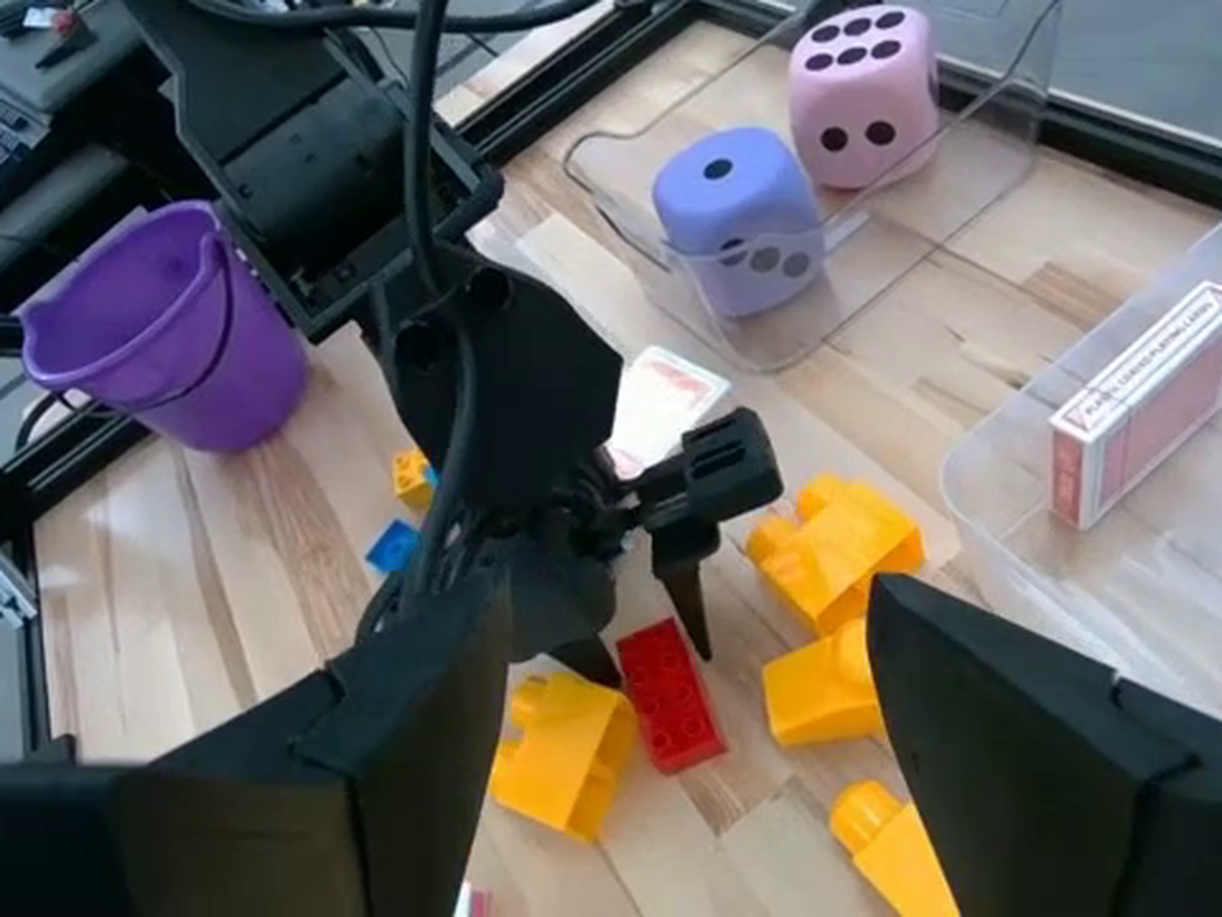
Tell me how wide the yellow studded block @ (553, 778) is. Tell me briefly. Best guess: 0.047m.
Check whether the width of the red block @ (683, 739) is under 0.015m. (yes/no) No
